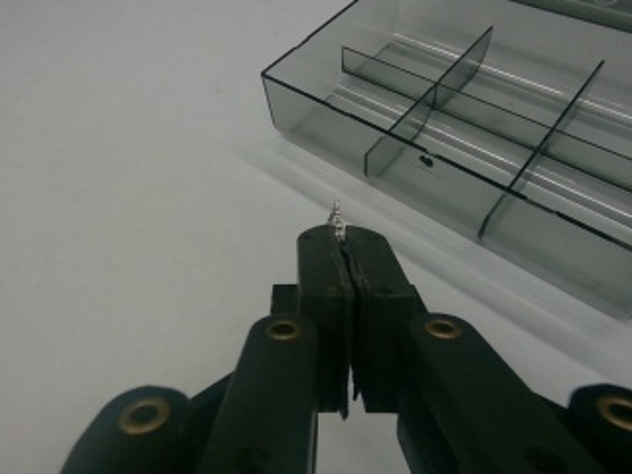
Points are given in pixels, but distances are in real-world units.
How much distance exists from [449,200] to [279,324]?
135 millimetres

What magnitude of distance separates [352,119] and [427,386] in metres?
0.140

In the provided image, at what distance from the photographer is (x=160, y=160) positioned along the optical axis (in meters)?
0.242

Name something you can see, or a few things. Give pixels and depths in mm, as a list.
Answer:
- divided plastic box (516, 149): 223 mm

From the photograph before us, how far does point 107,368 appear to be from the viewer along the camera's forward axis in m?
0.177

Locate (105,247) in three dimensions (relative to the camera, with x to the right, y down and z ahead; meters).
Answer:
(-0.106, 0.005, 0.211)

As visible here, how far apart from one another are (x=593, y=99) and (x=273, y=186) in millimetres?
182

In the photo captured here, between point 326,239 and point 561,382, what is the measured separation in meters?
0.117

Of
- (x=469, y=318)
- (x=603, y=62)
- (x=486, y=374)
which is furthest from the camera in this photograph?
(x=603, y=62)

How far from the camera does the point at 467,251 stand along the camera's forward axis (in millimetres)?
194

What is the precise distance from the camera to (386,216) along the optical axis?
208 millimetres

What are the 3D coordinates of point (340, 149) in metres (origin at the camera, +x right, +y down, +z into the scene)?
(0.012, -0.043, 0.212)

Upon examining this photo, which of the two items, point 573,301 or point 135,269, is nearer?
point 573,301

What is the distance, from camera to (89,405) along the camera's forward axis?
0.553ft

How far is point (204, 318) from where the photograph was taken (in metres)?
0.186

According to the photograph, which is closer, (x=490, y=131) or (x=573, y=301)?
(x=573, y=301)

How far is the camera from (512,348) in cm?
16.9

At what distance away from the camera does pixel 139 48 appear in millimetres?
310
